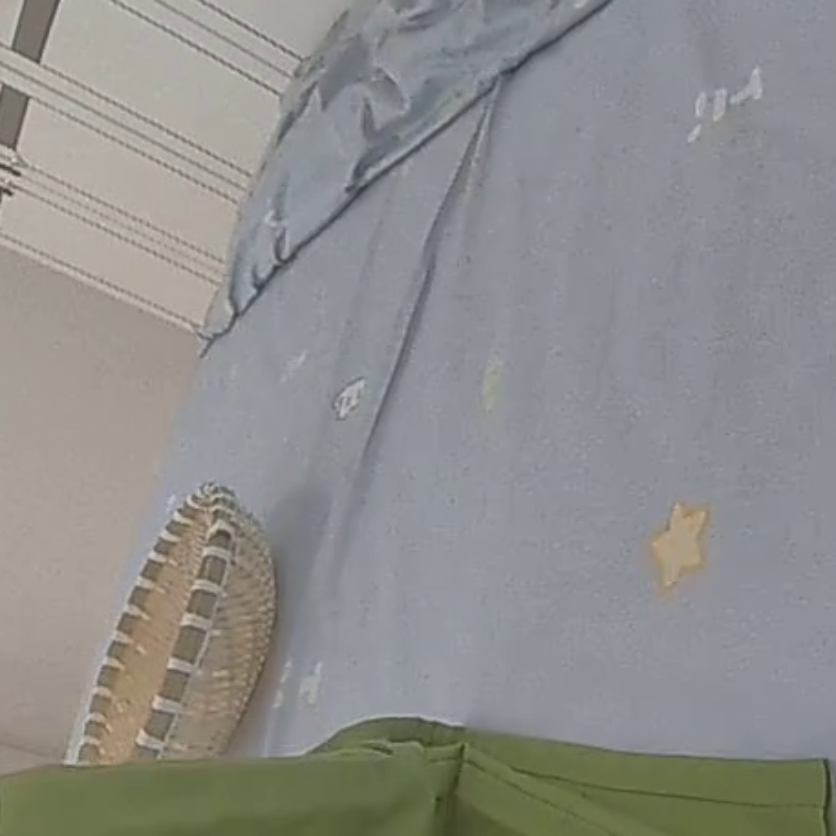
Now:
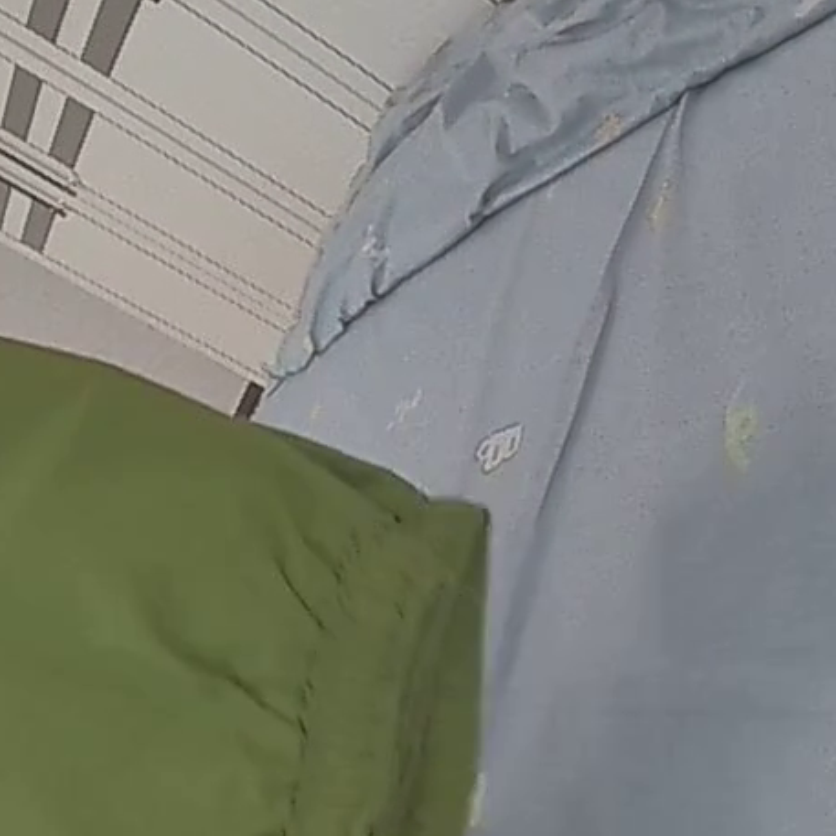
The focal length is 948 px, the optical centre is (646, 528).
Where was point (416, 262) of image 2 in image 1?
[308, 231]
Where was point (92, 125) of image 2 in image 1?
[28, 109]
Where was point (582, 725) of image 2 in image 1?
[378, 618]
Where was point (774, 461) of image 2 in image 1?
[506, 402]
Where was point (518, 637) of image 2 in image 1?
[346, 554]
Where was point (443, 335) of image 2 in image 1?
[323, 299]
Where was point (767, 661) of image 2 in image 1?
[483, 558]
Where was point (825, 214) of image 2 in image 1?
[566, 192]
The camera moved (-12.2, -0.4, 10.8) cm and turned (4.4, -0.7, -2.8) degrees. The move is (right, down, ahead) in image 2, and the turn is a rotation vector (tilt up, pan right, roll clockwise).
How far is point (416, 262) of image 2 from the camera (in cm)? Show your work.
In image 1: (308, 231)
Lens distortion: too large to triangulate
Estimated depth ≈ 97.1 cm
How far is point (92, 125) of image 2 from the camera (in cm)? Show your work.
In image 1: (28, 109)
Lens distortion: too large to triangulate
Estimated depth ≈ 164.0 cm
